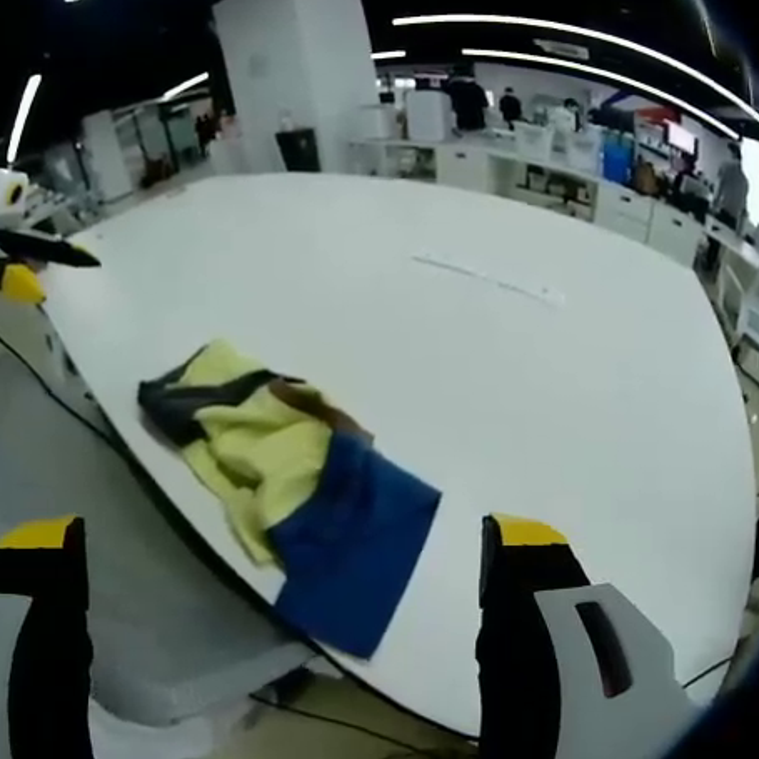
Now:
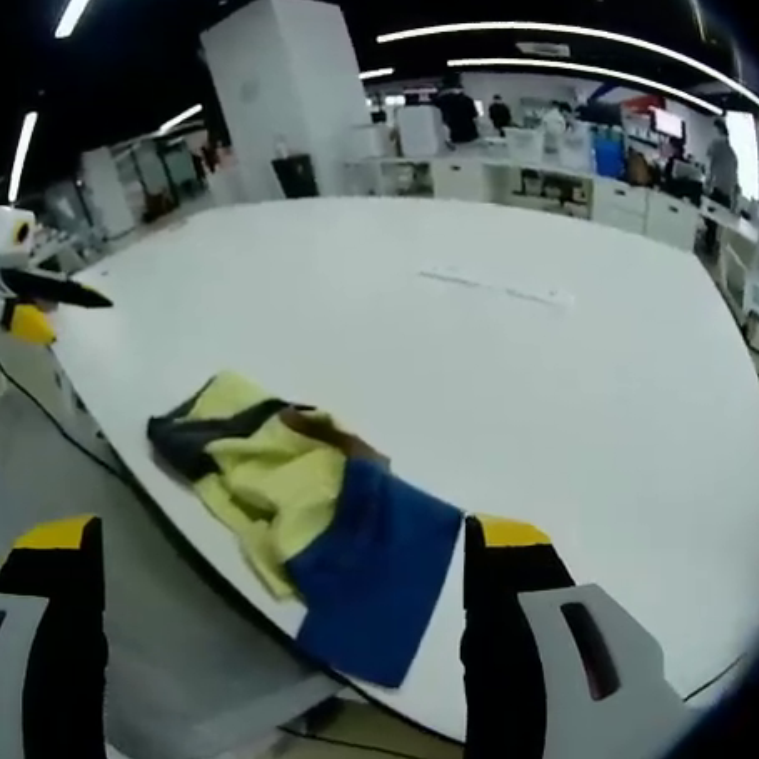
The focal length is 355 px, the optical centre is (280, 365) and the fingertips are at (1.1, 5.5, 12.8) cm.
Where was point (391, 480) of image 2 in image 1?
[374, 457]
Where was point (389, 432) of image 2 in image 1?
[375, 411]
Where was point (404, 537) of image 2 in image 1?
[384, 515]
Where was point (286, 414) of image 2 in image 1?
[275, 385]
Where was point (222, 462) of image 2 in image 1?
[210, 429]
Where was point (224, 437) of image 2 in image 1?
[213, 405]
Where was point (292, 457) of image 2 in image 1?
[279, 428]
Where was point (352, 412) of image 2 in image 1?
[340, 388]
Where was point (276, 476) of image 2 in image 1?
[262, 445]
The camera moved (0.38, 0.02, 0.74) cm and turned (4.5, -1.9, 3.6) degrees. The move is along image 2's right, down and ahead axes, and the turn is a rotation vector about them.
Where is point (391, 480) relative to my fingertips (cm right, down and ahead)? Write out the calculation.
In image 1: (374, 457)
Lens distortion: small
Corrected for the turn = (374, 457) rotated by (-4.5, 1.9, -3.6) degrees = (396, 482)
Parallax in x = 396 - 391 = 5 px, too small to triangulate
Depth ≈ 26.0 cm
Right of the camera ≈ 8.7 cm
Down from the camera ≈ 9.1 cm
Offset = (right, down, depth) - fingertips = (8.7, 9.1, 26.0) - (1.1, 5.5, 12.8) = (7.6, 3.6, 13.2) cm
Between the fingers? no
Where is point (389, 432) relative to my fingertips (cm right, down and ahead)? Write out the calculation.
In image 1: (375, 411)
Lens distortion: small
Corrected for the turn = (375, 411) rotated by (-4.5, 1.9, -3.6) degrees = (393, 434)
Parallax in x = 393 - 389 = 4 px, too small to triangulate
Depth ≈ 34.4 cm
Right of the camera ≈ 11.0 cm
Down from the camera ≈ 6.8 cm
Offset = (right, down, depth) - fingertips = (11.0, 6.8, 34.4) - (1.1, 5.5, 12.8) = (9.9, 1.3, 21.6) cm
Between the fingers? no
